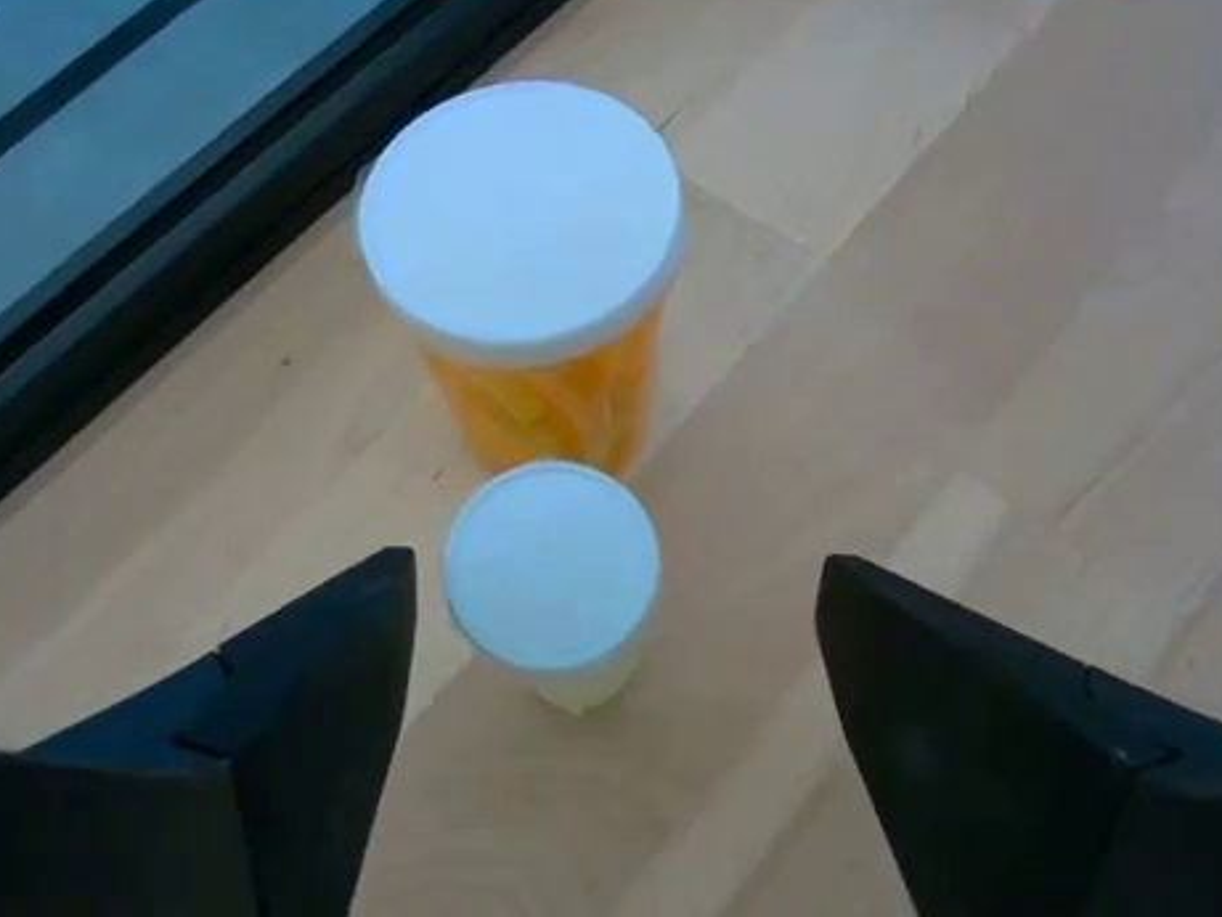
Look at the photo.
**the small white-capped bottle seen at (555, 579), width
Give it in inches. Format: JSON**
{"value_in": 1.1}

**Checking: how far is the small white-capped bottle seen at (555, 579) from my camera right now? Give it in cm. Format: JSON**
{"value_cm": 10.3}

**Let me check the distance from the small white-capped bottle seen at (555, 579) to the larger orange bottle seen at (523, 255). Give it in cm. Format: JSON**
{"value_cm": 4.4}

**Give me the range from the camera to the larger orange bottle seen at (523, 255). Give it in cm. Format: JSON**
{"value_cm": 11.6}

